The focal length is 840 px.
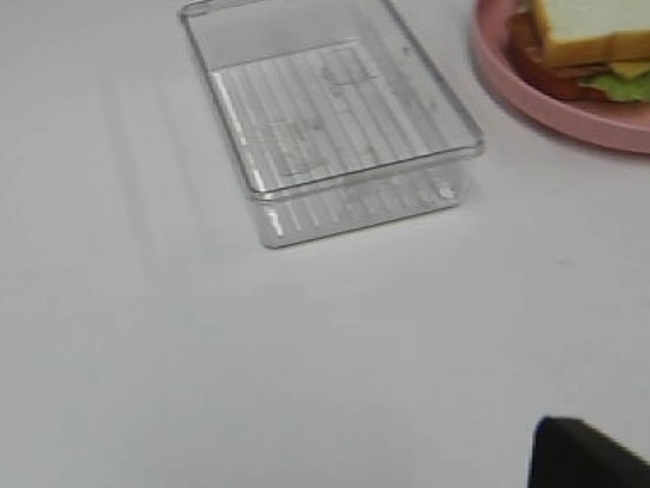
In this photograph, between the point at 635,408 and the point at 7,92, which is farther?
the point at 7,92

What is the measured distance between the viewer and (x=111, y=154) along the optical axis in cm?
52.8

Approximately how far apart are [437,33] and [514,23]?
0.200 ft

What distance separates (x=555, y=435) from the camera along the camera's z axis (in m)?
0.114

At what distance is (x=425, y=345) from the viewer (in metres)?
0.433

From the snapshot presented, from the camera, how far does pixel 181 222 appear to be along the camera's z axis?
489mm

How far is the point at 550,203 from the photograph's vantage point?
0.502 m

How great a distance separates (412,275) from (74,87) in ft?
0.903

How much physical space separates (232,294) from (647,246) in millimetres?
227

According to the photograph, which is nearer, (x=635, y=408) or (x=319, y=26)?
(x=635, y=408)

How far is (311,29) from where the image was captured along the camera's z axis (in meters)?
0.592

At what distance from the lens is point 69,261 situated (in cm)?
46.7

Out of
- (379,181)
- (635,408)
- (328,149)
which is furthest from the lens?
(328,149)

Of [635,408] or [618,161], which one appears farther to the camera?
[618,161]

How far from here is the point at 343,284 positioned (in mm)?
460

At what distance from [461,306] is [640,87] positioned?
192mm

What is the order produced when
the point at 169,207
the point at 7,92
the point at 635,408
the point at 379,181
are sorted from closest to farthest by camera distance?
the point at 635,408
the point at 379,181
the point at 169,207
the point at 7,92

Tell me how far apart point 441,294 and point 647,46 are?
0.201m

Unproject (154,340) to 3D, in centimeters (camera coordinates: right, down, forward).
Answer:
(-8.9, 5.0, 43.2)

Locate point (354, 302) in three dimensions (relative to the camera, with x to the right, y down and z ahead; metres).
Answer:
(0.015, 0.031, 0.451)

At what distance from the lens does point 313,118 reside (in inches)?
21.70

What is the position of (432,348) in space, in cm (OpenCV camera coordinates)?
(5.4, 5.3, 43.2)

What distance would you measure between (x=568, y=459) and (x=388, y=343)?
1.066ft
